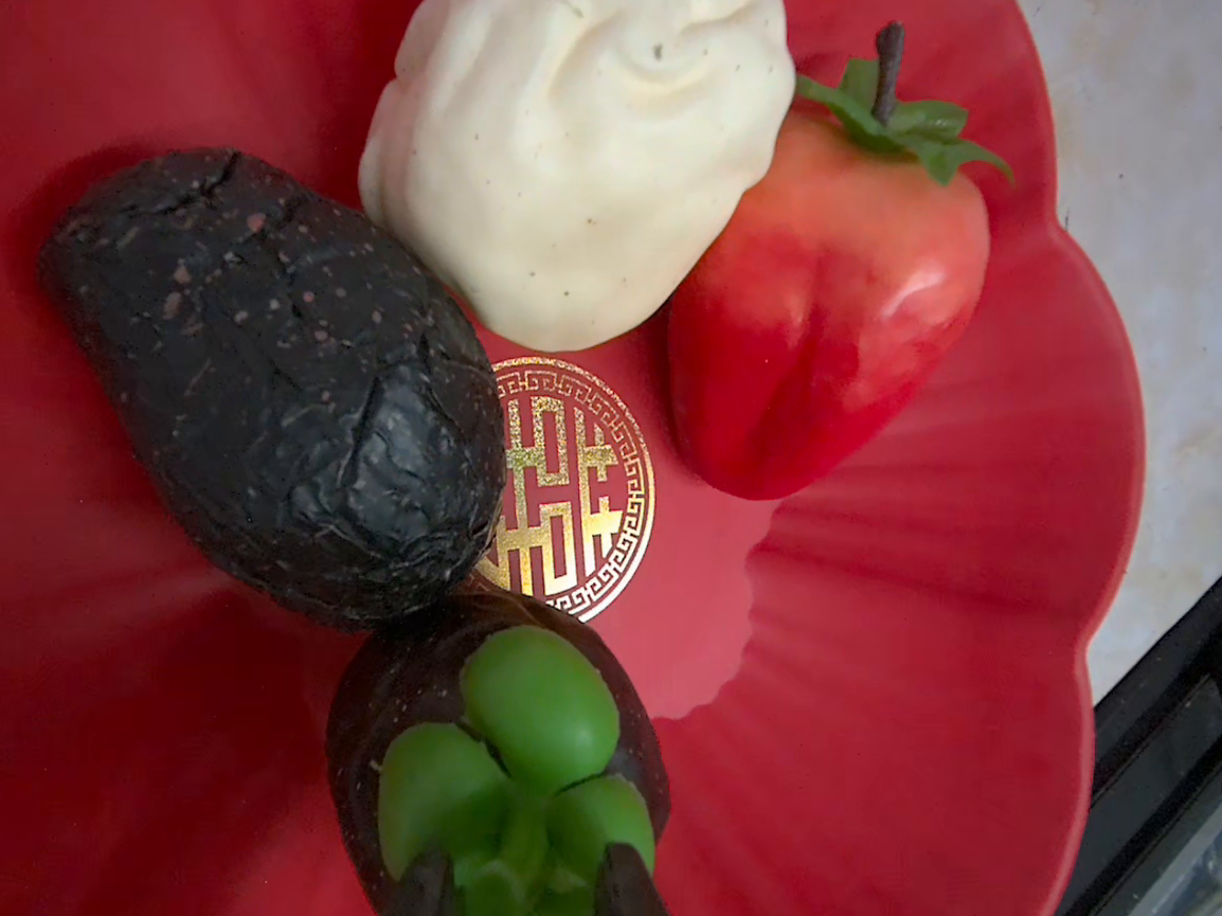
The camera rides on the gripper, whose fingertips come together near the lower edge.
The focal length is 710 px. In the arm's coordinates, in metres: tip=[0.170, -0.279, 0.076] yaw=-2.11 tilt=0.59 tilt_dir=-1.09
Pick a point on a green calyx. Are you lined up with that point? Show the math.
Green calyx: at (496, 787)
Where the gripper would land: (515, 895)
Gap right in the image ≈ -0.002 m
Gap up in the image ≈ 0.013 m
Image right, in the arm's axes = (cos(yaw), sin(yaw)) = (cos(-2.11), sin(-2.11)) = (-0.513, -0.858)
Image up, in the arm's axes = (-sin(yaw), cos(yaw)) = (0.858, -0.513)
Move = gap right × image right + gap up × image up = -0.002 × (-0.513, -0.858) + 0.013 × (0.858, -0.513) = (0.012, -0.005) m
New position = tip + move = (0.170, -0.279) + (0.012, -0.005) = (0.182, -0.284) m
Length of the move = √(0.012² + (-0.005)²) = 0.013 m
Lined up (within 0.02 m)? 0.013 < 0.02, so yes
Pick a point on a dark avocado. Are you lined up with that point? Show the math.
Dark avocado: at (290, 363)
Where the gripper would land: (515, 895)
Gap right in the image ≈ -0.028 m
Gap up in the image ≈ 0.067 m
Image right, in the arm's axes = (cos(yaw), sin(yaw)) = (cos(-2.11), sin(-2.11)) = (-0.513, -0.858)
Image up, in the arm's axes = (-sin(yaw), cos(yaw)) = (0.858, -0.513)
Move = gap right × image right + gap up × image up = -0.028 × (-0.513, -0.858) + 0.067 × (0.858, -0.513) = (0.072, -0.010) m
New position = tip + move = (0.170, -0.279) + (0.072, -0.010) = (0.242, -0.289) m
Length of the move = √(0.072² + (-0.010)²) = 0.073 m
Lined up (within 0.02 m)? 0.073 ≥ 0.02, so no
